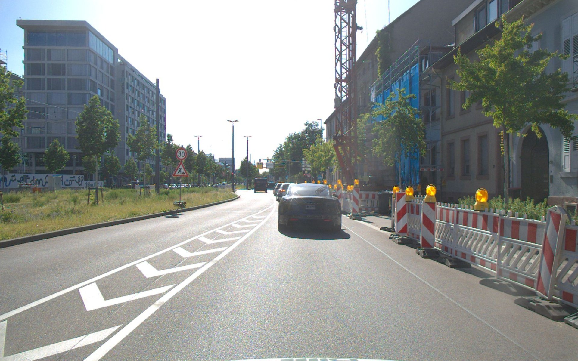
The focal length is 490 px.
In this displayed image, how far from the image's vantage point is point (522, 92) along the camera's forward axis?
14457mm

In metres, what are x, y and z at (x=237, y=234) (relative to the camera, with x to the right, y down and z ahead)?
(-1.59, 1.55, 13.79)

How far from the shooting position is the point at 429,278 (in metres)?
7.98

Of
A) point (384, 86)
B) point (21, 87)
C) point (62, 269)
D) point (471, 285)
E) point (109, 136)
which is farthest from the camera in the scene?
point (384, 86)

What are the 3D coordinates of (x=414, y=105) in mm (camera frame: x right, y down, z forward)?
(7826, -4443, 31528)

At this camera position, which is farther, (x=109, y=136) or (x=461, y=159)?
(x=461, y=159)

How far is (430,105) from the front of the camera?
33386 millimetres

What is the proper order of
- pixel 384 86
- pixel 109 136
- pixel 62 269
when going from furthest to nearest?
pixel 384 86 > pixel 109 136 > pixel 62 269

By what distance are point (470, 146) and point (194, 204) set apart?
15.5 metres

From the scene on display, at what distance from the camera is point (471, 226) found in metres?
8.90

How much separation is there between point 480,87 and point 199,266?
10.8m

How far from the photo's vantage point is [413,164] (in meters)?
31.7

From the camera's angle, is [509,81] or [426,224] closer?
[426,224]

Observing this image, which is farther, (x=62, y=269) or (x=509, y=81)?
(x=509, y=81)

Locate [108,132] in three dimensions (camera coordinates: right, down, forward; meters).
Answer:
(-9.83, -2.30, 25.84)

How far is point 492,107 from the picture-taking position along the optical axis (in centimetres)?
1475

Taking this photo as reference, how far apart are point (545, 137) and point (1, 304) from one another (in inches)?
785

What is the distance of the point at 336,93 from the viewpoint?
3161 centimetres

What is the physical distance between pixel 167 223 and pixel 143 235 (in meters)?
3.77

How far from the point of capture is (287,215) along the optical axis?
14.1 m

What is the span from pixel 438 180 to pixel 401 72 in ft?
26.7

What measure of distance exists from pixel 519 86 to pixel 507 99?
1.33 meters

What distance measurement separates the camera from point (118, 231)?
47.1 ft
